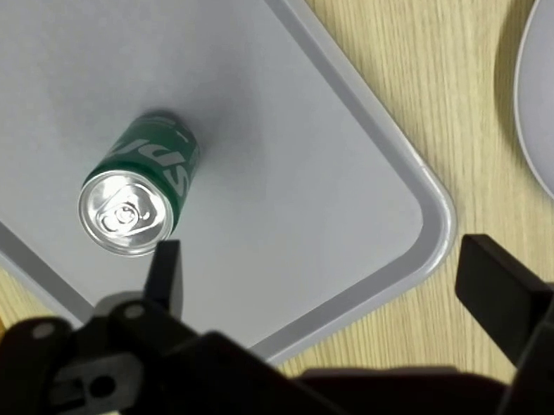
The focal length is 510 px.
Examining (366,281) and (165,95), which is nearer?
(165,95)

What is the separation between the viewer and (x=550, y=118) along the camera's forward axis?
361 millimetres

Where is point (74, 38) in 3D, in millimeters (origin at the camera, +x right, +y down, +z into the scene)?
(-137, -115, 334)

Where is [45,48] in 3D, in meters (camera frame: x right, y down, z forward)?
(-0.159, -0.109, 0.337)

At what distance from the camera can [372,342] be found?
450 mm

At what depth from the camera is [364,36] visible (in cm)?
34.2

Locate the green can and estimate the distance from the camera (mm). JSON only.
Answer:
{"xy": [138, 181], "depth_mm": 267}

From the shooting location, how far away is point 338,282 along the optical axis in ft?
1.38

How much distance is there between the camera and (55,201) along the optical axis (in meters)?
0.39

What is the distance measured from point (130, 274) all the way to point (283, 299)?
0.419 feet

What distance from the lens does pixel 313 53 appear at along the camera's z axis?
33.7 cm

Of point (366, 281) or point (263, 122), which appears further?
point (366, 281)

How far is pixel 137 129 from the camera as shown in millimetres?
323

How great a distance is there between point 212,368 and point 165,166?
21.1 centimetres

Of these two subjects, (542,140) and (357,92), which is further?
(542,140)

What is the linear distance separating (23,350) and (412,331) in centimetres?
39.2

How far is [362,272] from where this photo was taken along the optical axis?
1.365ft

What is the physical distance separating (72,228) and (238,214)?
0.13m
